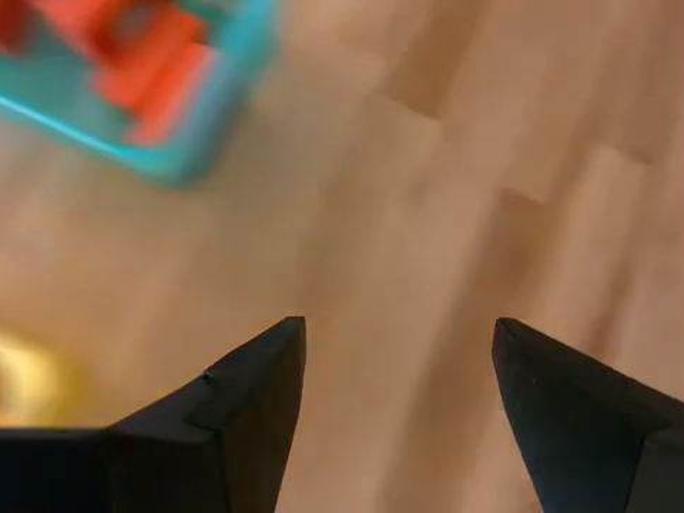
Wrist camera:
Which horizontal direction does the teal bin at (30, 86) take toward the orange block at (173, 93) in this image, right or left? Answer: Right
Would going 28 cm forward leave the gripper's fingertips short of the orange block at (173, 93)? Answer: Nope
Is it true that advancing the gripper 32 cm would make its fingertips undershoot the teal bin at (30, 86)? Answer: Nope
